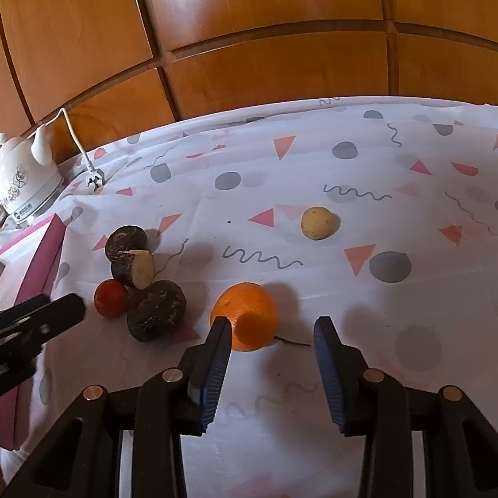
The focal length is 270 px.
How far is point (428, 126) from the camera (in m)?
0.272
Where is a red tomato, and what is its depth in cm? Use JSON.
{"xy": [112, 294], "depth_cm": 18.1}
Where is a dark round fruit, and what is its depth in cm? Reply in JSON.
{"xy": [156, 310], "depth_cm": 15.8}
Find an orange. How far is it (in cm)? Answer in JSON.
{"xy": [247, 306], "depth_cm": 14.4}
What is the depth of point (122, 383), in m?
0.147
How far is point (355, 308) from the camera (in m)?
0.166
